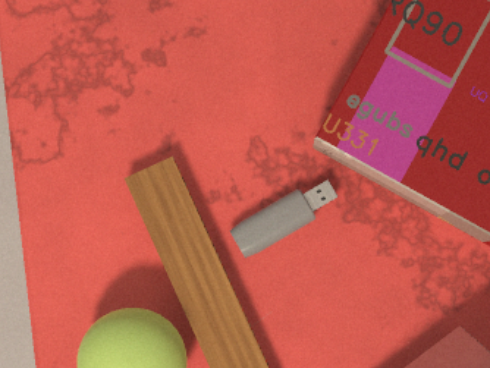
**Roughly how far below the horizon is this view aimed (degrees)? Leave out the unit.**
85

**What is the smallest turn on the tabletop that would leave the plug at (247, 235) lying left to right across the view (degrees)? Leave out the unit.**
30

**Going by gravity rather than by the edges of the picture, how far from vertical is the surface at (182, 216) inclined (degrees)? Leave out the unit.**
90

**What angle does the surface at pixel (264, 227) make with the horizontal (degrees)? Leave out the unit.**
0

